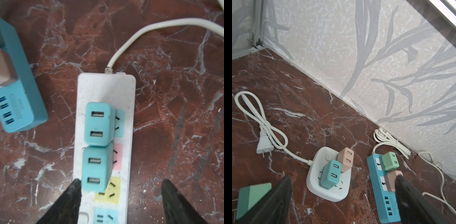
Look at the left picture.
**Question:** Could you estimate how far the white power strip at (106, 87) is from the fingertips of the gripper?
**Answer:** 11.2 cm.

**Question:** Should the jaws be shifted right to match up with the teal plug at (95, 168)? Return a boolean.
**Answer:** False

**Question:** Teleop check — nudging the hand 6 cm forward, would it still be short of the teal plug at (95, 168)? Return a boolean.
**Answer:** False

